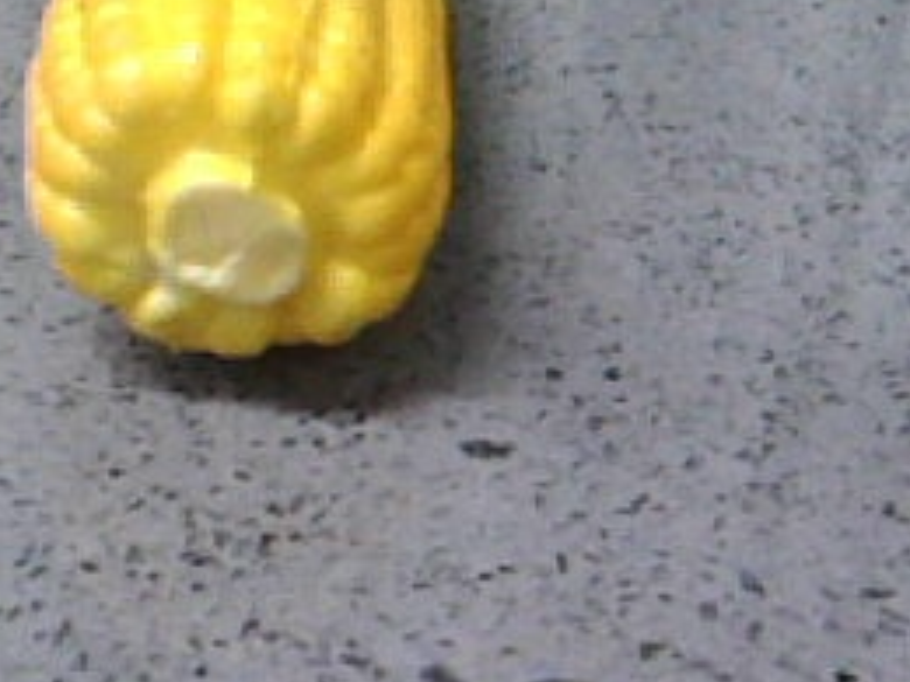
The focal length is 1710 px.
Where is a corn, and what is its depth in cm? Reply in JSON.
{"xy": [236, 106], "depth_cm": 18.1}
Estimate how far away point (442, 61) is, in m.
0.212
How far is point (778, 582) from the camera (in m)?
0.192
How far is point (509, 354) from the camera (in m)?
0.220
